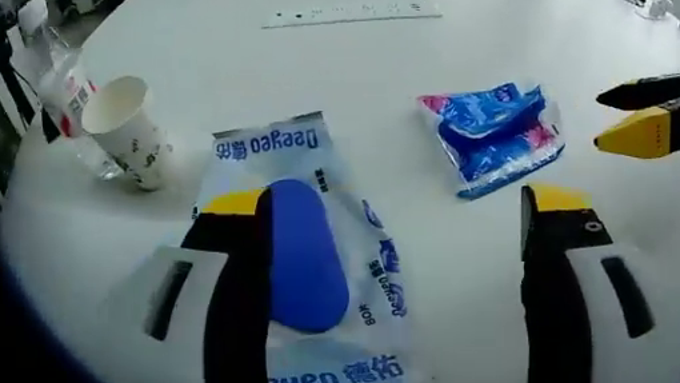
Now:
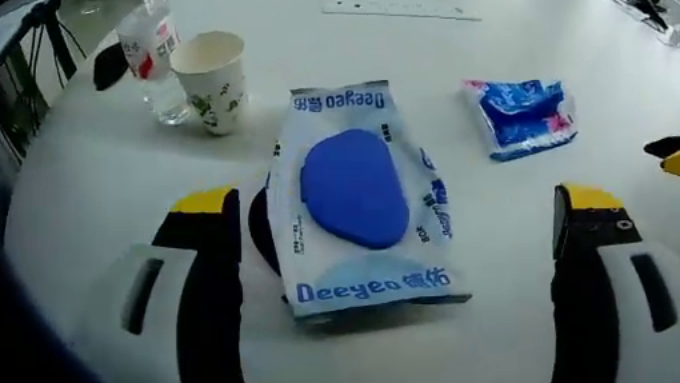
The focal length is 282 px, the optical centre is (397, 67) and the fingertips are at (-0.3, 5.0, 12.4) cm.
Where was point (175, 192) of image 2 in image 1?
[113, 259]
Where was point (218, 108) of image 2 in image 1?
[135, 165]
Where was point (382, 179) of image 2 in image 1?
[315, 244]
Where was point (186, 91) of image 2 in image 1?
[102, 149]
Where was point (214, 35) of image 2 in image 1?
[123, 81]
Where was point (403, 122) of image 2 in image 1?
[342, 163]
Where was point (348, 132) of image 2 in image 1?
[276, 184]
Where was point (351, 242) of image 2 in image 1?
[281, 324]
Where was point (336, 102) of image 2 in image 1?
[262, 145]
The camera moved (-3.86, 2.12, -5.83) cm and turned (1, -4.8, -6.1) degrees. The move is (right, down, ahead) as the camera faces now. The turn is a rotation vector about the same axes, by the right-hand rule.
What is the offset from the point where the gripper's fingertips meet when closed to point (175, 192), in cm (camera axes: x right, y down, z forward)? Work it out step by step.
In image 1: (113, 259)
Lens distortion: too large to triangulate
Depth ≈ 16.7 cm
Right of the camera ≈ -19.1 cm
Down from the camera ≈ 10.7 cm
From the fingertips = (right, down, depth) − fingertips = (-19.1, 10.7, 16.7) − (-0.3, 5.0, 12.4) = (-18.8, 5.7, 4.3) cm
Is that point where the fingertips would close? no
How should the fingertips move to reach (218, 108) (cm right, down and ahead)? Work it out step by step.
In image 1: (135, 165)
Lens distortion: too large to triangulate
Depth ≈ 20.7 cm
Right of the camera ≈ -15.6 cm
Down from the camera ≈ 3.6 cm
From the fingertips = (right, down, depth) − fingertips = (-15.6, 3.6, 20.7) − (-0.3, 5.0, 12.4) = (-15.3, -1.4, 8.3) cm
Is that point where the fingertips would close? no
